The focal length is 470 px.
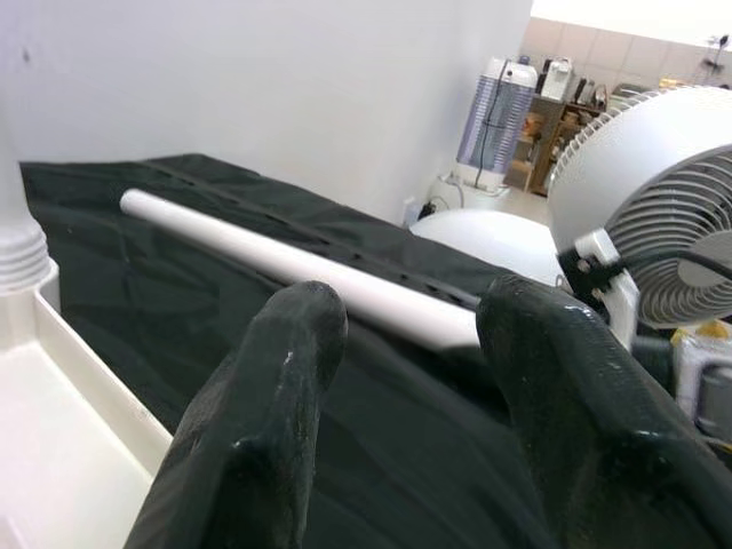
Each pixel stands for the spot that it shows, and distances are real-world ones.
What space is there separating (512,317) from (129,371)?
0.24m

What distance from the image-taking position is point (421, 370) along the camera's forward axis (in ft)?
1.02

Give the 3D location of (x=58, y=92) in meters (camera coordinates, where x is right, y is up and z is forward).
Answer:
(-0.303, 0.175, 0.449)

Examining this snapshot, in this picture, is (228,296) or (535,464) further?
(228,296)

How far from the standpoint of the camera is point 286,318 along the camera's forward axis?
7.7 cm

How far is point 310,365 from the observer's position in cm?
7.0

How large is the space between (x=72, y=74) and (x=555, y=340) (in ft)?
1.77

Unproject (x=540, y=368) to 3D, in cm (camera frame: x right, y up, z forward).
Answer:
(2.7, -1.5, 7.3)

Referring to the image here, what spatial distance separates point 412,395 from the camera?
0.945 feet

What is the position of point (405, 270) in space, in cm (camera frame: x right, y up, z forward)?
(3.4, 0.2, 44.9)

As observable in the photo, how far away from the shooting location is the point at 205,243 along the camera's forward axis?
1.308 ft

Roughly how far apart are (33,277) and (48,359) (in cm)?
4.4

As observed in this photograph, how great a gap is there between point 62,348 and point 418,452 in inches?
7.48

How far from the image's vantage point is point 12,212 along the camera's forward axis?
0.23 metres

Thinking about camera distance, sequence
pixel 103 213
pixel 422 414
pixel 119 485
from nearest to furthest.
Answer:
pixel 119 485 → pixel 422 414 → pixel 103 213

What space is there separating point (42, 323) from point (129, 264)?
123mm

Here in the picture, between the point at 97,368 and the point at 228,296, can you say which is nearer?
the point at 97,368

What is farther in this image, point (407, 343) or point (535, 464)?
point (407, 343)

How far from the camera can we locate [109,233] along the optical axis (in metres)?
0.39

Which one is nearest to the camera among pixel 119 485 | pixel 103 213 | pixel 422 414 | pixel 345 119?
pixel 119 485

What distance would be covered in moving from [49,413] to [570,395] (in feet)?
0.76

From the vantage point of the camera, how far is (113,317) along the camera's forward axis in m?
0.29

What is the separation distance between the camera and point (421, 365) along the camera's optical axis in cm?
31.4
